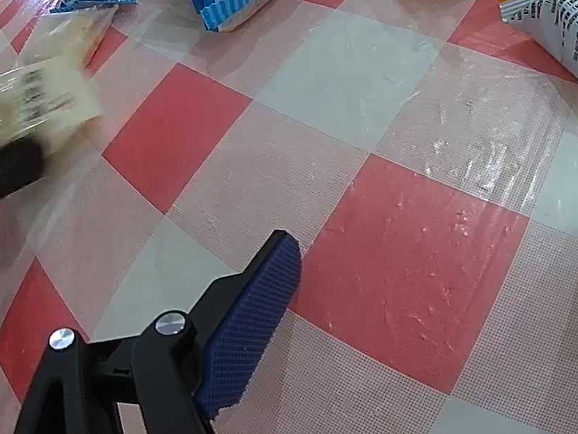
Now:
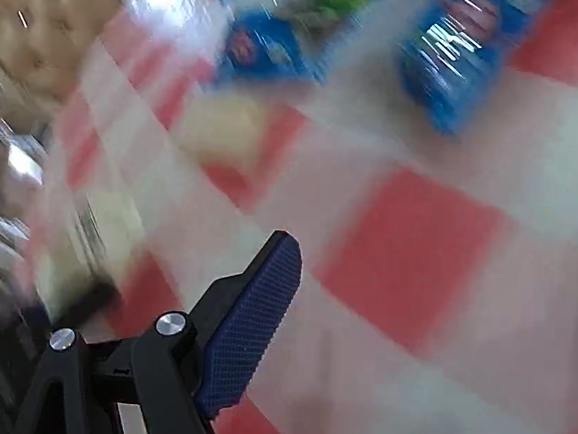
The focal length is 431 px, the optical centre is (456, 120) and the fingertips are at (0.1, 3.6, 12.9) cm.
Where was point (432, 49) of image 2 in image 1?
out of view
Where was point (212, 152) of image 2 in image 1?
[49, 66]
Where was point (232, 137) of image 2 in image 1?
[66, 52]
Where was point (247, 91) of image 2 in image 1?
[84, 15]
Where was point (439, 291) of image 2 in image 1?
[183, 156]
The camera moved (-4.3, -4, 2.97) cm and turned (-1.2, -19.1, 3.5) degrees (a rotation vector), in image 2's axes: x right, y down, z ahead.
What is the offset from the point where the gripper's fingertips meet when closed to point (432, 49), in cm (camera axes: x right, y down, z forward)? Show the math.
Same point in image 1: out of view, so can't triangulate
Depth by eye ≈ 14.9 cm
Right of the camera = (x - centre x) × depth / focal length = (432 - 456) × 14.9 / 431 = -0.8 cm
Down from the camera = (y - centre y) × depth / focal length = (49 - 120) × 14.9 / 431 = -2.5 cm
Offset = (right, down, depth) - fingertips = (-0.8, -2.5, 14.9) - (0.1, 3.6, 12.9) = (-0.9, -6.1, 2.0) cm
Between the fingers? no
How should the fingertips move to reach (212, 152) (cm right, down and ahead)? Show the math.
Same point in image 1: (49, 66)
Lens distortion: too large to triangulate
Depth by eye ≈ 19.2 cm
Right of the camera ≈ -12.3 cm
Down from the camera ≈ 1.6 cm
Offset = (right, down, depth) - fingertips = (-12.3, 1.6, 19.2) - (0.1, 3.6, 12.9) = (-12.4, -2.0, 6.3) cm
Between the fingers? no
